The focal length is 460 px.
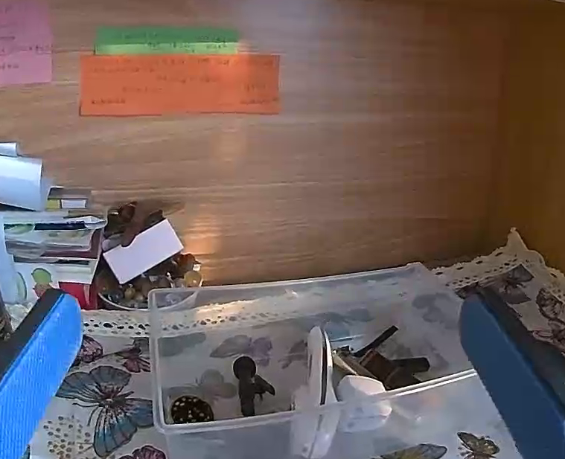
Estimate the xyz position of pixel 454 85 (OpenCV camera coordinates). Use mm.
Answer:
(218, -175, 527)

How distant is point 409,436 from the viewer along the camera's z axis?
1.005 feet

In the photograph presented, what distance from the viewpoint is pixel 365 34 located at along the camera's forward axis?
1.536 ft

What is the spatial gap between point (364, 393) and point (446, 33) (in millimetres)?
422

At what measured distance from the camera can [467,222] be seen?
615 millimetres

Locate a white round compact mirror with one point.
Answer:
[317, 390]

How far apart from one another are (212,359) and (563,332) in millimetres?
370

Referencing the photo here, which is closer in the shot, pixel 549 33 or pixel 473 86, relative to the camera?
pixel 549 33

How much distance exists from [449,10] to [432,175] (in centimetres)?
21.1

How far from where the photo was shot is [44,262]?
344mm

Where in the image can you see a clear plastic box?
(198, 304)

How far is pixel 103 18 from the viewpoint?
0.381 meters

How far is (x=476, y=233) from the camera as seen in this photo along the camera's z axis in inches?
24.81

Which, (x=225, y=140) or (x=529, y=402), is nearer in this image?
(x=529, y=402)

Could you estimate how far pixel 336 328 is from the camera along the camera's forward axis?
0.453m

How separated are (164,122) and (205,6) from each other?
4.90 inches

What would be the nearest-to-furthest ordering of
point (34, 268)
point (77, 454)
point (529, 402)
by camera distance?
1. point (529, 402)
2. point (77, 454)
3. point (34, 268)

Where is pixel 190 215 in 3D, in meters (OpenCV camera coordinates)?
(-0.099, -0.014, 0.489)

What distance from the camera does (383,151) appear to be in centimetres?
53.3
